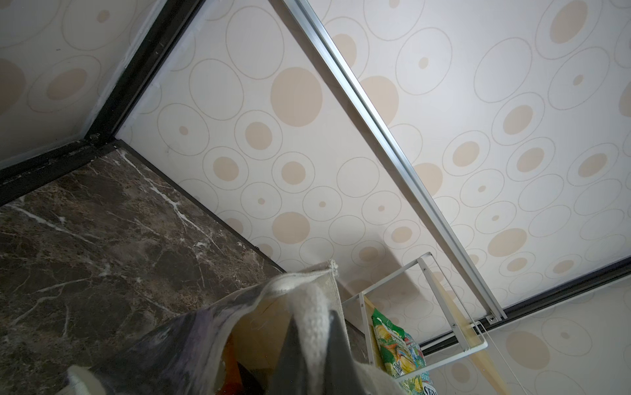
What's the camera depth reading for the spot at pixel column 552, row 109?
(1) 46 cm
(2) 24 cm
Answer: 1
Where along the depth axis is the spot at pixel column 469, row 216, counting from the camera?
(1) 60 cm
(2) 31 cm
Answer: 1
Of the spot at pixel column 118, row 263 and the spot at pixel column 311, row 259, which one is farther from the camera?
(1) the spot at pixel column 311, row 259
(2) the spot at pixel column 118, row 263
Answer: 1
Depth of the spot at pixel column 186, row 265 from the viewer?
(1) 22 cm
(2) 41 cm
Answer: 2
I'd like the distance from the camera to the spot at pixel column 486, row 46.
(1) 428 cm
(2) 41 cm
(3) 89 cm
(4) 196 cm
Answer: 2
